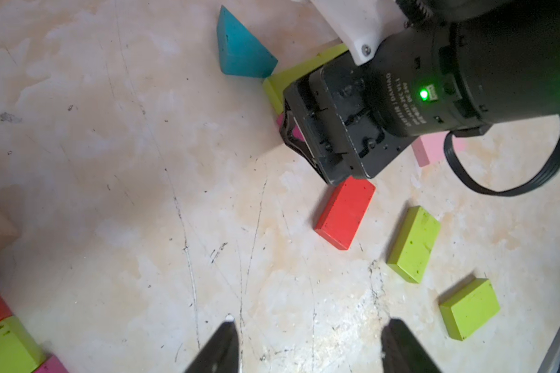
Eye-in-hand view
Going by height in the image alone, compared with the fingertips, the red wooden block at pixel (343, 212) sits higher.
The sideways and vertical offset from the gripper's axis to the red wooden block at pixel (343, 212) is 2.8 centimetres to the right and 6.4 centimetres down.
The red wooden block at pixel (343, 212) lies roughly 16.6 centimetres from the fingertips.
